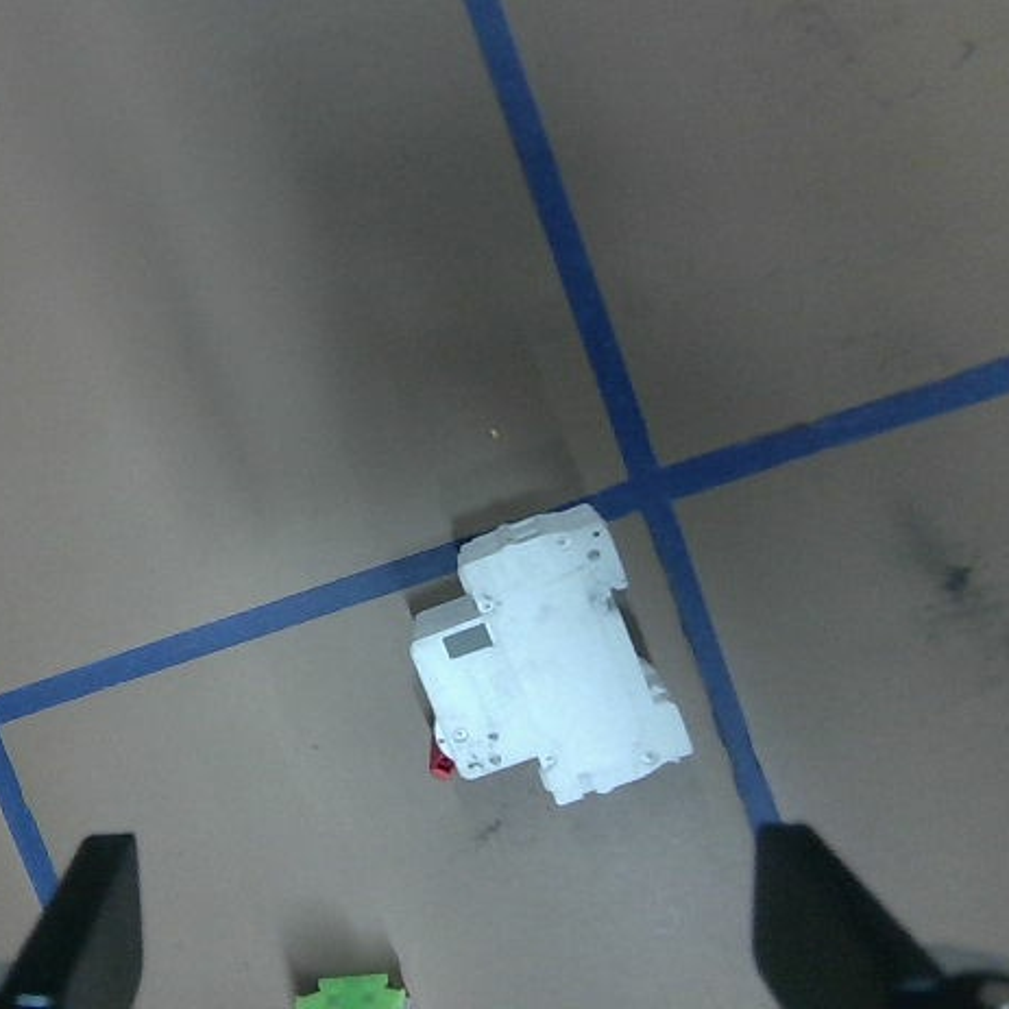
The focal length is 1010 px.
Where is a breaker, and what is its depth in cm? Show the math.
Position in the image: (550, 661)
Edge pixels: (429, 709), (626, 632)
Size in pixels = √((626 − 429)² + (709 − 632)²) = 212 px
True size ≈ 6.1 cm
Distance from the camera = focal length × true size ÷ size in pixels = 1010 × 6.1 ÷ 212 = 29.1 cm
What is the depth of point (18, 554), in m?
0.338
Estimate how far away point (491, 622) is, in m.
0.290
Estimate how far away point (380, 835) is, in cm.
33.7
